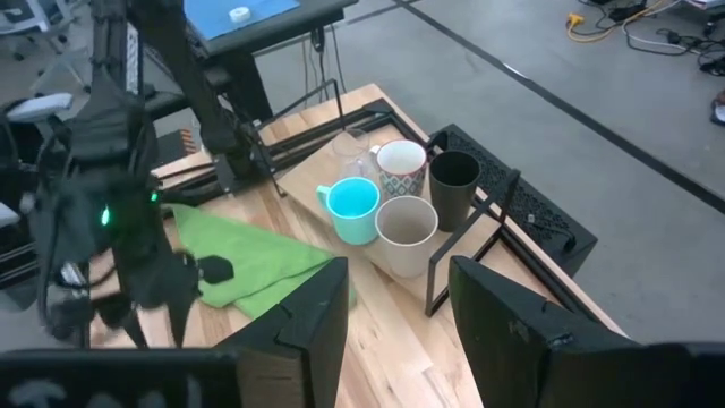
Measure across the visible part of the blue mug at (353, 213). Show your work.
True size: about 11.3 cm
Opposite edges: (344, 180), (363, 244)
Apparent size = sqrt((363 - 344)^2 + (244 - 180)^2) = 67 px
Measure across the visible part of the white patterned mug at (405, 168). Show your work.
True size: about 7.4 cm
Opposite edges: (379, 171), (424, 166)
Apparent size = sqrt((424 - 379)^2 + (171 - 166)^2) = 45 px
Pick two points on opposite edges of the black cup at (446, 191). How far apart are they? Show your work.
True size: about 6.6 cm
Opposite edges: (431, 191), (475, 191)
Apparent size = 475 - 431 = 44 px
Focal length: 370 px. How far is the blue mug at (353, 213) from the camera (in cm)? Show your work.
Distance from the camera = focal length * true size / apparent size = 370 * 11.3 / 67 = 62.4 cm
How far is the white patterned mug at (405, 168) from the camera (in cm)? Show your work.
Distance from the camera = focal length * true size / apparent size = 370 * 7.4 / 45 = 60.8 cm
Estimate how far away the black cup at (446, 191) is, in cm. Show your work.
Distance from the camera = focal length * true size / apparent size = 370 * 6.6 / 44 = 55.5 cm
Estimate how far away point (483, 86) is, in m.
2.365
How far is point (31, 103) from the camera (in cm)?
138.9
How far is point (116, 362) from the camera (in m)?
0.035
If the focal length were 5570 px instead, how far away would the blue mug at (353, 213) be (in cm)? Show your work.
Distance from the camera = focal length * true size / apparent size = 5570 * 11.3 / 67 = 939.4 cm
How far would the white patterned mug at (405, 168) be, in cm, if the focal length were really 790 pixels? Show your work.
Distance from the camera = focal length * true size / apparent size = 790 * 7.4 / 45 = 129.9 cm
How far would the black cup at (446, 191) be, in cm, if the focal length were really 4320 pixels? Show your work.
Distance from the camera = focal length * true size / apparent size = 4320 * 6.6 / 44 = 648.0 cm
